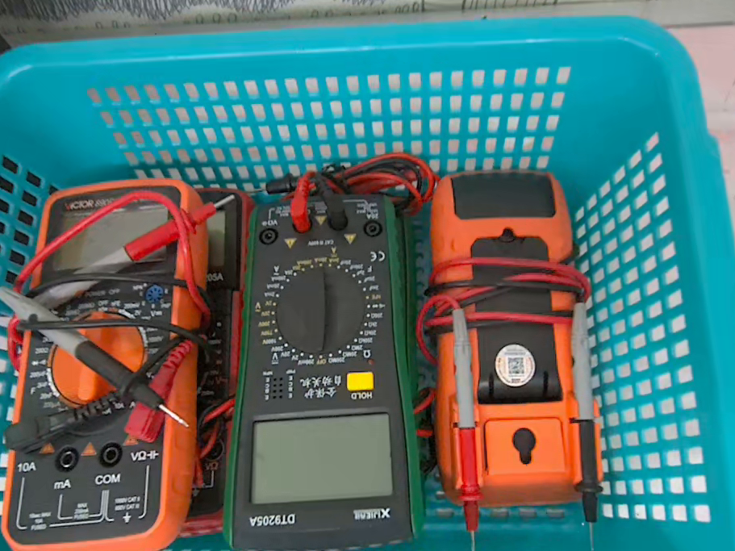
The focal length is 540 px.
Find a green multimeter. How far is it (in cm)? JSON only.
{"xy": [324, 446], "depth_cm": 24.5}
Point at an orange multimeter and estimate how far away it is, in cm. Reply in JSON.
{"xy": [98, 486], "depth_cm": 23.1}
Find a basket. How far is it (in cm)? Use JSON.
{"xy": [571, 97], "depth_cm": 28.0}
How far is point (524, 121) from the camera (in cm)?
29.5
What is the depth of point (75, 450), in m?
0.235
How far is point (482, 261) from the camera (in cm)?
28.1
